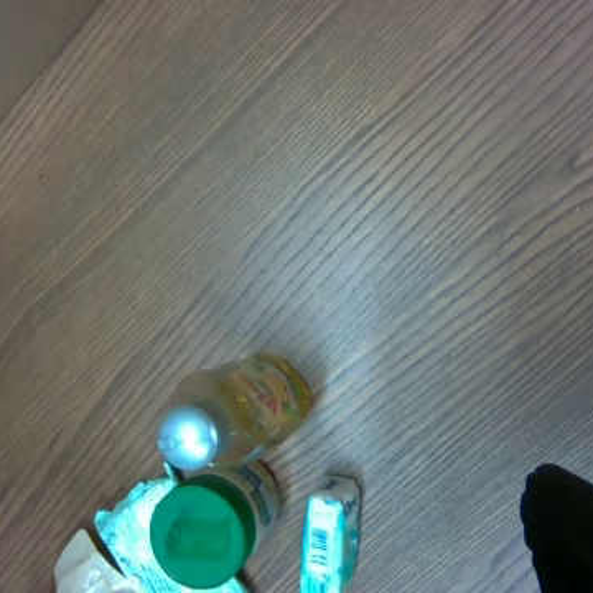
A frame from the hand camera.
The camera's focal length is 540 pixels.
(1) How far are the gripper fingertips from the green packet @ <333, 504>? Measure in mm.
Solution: It measures 271 mm.
